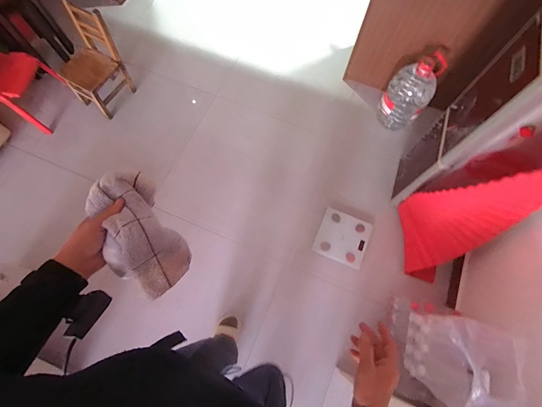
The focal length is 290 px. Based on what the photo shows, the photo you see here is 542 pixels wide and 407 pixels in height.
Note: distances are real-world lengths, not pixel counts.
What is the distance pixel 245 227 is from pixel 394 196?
83.6 centimetres

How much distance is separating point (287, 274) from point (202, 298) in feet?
1.469

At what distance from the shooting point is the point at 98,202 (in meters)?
0.462

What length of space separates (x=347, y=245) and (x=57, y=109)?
1.910 meters

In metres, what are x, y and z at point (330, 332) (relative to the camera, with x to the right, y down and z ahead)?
(0.282, 0.616, 1.361)

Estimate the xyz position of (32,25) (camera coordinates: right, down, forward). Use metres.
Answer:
(-1.312, -0.981, 1.571)

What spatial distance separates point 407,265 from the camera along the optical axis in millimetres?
1475

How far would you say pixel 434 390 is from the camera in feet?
3.200

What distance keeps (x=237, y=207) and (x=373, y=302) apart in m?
0.874

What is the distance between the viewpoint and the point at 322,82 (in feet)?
6.624

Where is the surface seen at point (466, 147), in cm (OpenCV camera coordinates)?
(71.4, -20.4, 104.3)

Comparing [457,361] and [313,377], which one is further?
[313,377]

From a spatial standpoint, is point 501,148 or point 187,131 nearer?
point 501,148

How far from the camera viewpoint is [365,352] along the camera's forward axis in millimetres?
459

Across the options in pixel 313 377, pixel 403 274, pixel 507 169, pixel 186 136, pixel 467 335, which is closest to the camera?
pixel 467 335

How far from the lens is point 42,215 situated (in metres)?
1.709

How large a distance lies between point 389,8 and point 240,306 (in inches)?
65.78

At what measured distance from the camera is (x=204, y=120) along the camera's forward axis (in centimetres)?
179.0

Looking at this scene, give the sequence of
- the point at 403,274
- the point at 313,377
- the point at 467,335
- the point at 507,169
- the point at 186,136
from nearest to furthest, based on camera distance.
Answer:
the point at 467,335 → the point at 507,169 → the point at 313,377 → the point at 403,274 → the point at 186,136

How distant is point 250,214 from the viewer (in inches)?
61.46

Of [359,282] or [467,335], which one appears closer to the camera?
[467,335]

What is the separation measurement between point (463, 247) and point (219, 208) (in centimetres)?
121.7

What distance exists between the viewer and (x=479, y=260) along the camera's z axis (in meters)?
1.339
